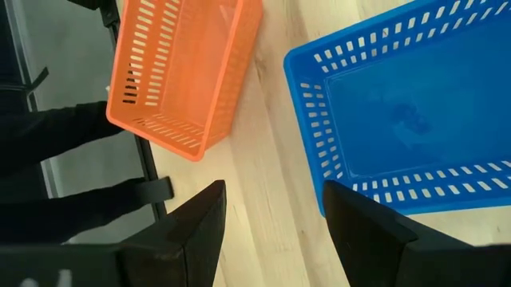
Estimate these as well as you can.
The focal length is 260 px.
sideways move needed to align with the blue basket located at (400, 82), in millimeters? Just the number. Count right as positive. 98
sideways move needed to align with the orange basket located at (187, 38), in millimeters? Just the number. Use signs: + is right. -79
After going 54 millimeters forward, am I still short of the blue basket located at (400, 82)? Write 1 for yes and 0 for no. 1
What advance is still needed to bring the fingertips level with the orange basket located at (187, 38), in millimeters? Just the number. 190
